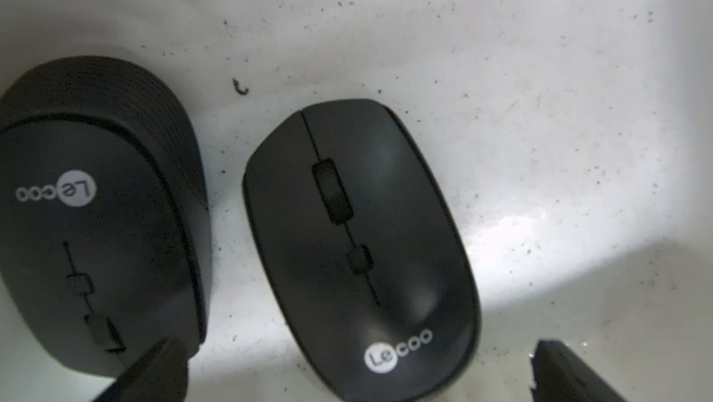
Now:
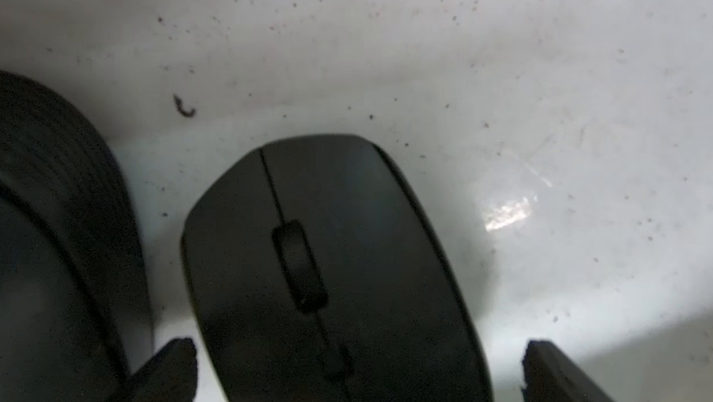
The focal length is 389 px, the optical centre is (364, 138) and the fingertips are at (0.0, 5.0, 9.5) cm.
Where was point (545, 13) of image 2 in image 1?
[505, 11]
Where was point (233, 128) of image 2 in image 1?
[277, 103]
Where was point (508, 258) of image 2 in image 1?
[488, 201]
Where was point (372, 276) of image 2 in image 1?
[383, 205]
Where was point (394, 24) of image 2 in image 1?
[394, 22]
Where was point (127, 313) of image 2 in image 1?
[198, 243]
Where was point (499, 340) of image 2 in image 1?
[484, 268]
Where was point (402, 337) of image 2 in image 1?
[407, 249]
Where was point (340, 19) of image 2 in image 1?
[355, 20]
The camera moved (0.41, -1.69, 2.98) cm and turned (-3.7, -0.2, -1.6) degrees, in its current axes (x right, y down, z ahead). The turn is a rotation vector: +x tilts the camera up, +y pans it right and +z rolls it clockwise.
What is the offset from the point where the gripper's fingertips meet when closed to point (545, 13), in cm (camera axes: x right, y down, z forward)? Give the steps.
In image 1: (505, 11)
Lens distortion: small
With the camera's turn undone = (505, 11) rotated by (3.7, 0.2, 1.6) degrees = (514, -13)
Disparity in x = 514 - 545 = -31 px
Pixels from centre = 514 - 364 = 150 px
Depth = (focal length * move right - pixels from centre * move ahead) / disparity = (389 * 0.41 - 150 * 2.98) / (-31) = (159.49 - 447) / (-31) = -287.51 / (-31) = 9.3 cm
Right of the camera ~ 4.3 cm
Down from the camera ~ -2.8 cm
Offset = (right, down, depth) - fingertips = (4.3, -2.8, 9.3) - (0.0, 5.0, 9.5) = (4.3, -7.8, -0.2) cm
Would the fingertips close on that exact spot? no
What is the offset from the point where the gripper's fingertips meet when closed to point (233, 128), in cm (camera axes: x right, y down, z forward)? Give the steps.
In image 1: (277, 103)
Lens distortion: small
With the camera's turn undone = (277, 103) rotated by (3.7, 0.2, 1.6) degrees = (279, 75)
Disparity in y = 75 - 128 = -53 px
Pixels from centre = 75 - 138 = -63 px
Depth = (focal length * move down - pixels from centre * move ahead) / disparity = (389 * (-1.69) - (-63) * 2.98) / (-53) = (-657.41 - (-187.74)) / (-53) = -469.67 / (-53) = 8.9 cm
Right of the camera = (x - centre x) * depth / focal length = (233 - 364) * 8.9 / 389 = -3.0 cm
Down from the camera = (y - centre y) * depth / focal length = (128 - 138) * 8.9 / 389 = -0.2 cm
Offset = (right, down, depth) - fingertips = (-3.0, -0.2, 8.9) - (0.0, 5.0, 9.5) = (-3.0, -5.2, -0.6) cm
Would the fingertips close on that exact spot? no
